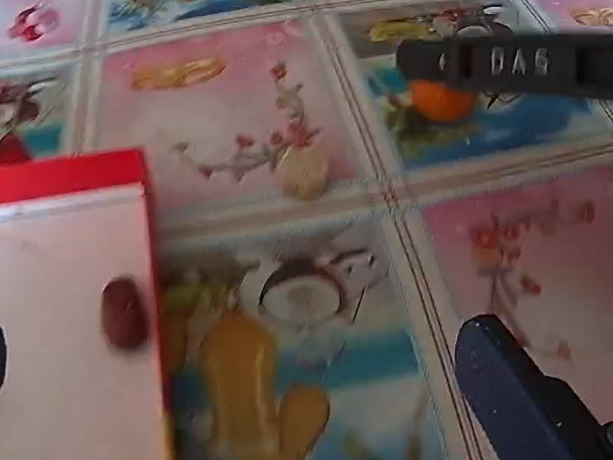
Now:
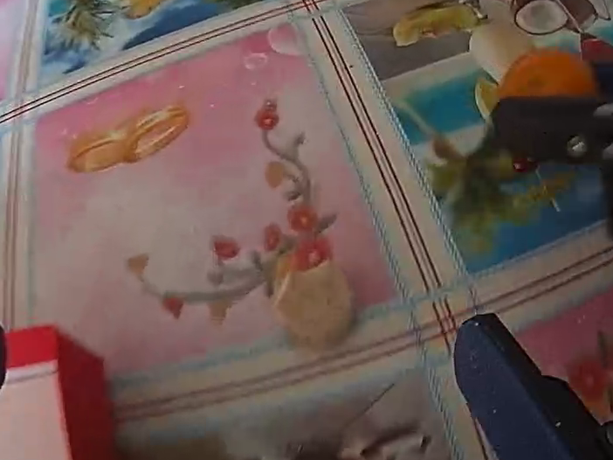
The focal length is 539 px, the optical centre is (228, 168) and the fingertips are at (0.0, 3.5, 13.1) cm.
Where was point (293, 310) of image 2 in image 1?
[287, 178]
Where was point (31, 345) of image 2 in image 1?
[122, 160]
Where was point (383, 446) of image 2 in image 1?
[344, 259]
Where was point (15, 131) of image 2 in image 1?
[85, 62]
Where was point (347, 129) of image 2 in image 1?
[332, 84]
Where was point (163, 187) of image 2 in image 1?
[202, 104]
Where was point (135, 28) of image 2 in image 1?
[185, 8]
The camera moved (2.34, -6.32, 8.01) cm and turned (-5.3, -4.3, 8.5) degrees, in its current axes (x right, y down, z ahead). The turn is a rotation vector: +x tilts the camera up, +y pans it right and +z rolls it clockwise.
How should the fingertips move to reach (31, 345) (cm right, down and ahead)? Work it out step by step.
In image 1: (122, 160)
Lens distortion: significant, but it mostly cancels in the depth
Corrected for the turn = (122, 160) rotated by (5.3, 4.3, -8.5) degrees = (159, 123)
Disparity in y = 123 - 345 = -222 px
Pixels from centre = 123 - 168 = -45 px
Depth = (focal length * move down - pixels from centre * move ahead) / disparity = (539 * (-6.32) - (-45) * 8.01) / (-222) = (-3406.48 - (-360.45)) / (-222) = -3046.03 / (-222) = 13.7 cm
Right of the camera ~ -5.5 cm
Down from the camera ~ 4.9 cm
From the fingertips = (right, down, depth) - fingertips = (-5.5, 4.9, 13.7) - (0.0, 3.5, 13.1) = (-5.5, 1.4, 0.6) cm
Between the fingers? no
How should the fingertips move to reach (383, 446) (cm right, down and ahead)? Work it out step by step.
In image 1: (344, 259)
Lens distortion: too large to triangulate
Depth ~ 12.2 cm
Right of the camera ~ 4.0 cm
Down from the camera ~ 7.2 cm
From the fingertips = (right, down, depth) - fingertips = (4.0, 7.2, 12.2) - (0.0, 3.5, 13.1) = (4.0, 3.7, -0.9) cm
Between the fingers? no
